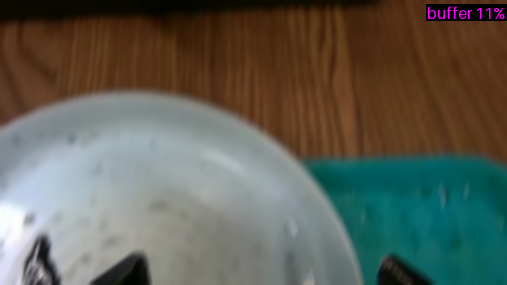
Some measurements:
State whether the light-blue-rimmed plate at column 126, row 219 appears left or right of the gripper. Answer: Left
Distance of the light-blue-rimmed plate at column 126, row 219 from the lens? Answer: 0.171m
